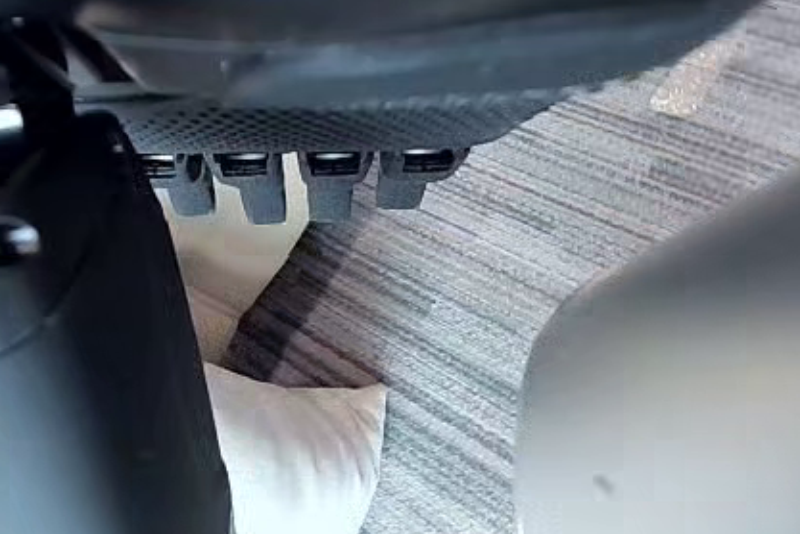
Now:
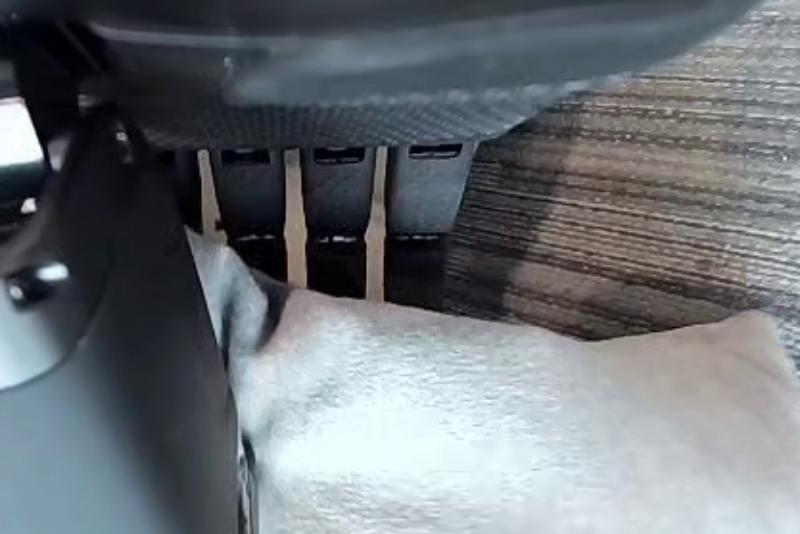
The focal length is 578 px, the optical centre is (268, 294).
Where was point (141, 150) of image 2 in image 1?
on the gripper
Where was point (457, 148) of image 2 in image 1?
on the gripper
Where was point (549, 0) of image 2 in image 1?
on the gripper
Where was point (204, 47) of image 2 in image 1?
on the gripper
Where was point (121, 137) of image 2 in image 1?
on the gripper
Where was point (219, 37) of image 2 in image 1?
on the gripper
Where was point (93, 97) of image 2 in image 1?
on the gripper
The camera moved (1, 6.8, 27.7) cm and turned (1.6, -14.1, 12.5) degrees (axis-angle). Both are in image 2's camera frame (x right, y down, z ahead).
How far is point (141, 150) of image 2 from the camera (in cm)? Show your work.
In image 1: it moves with the camera, so can't triangulate
Depth: about 6.7 cm
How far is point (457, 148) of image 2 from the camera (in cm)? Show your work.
In image 1: it moves with the camera, so can't triangulate
Depth: about 10.0 cm
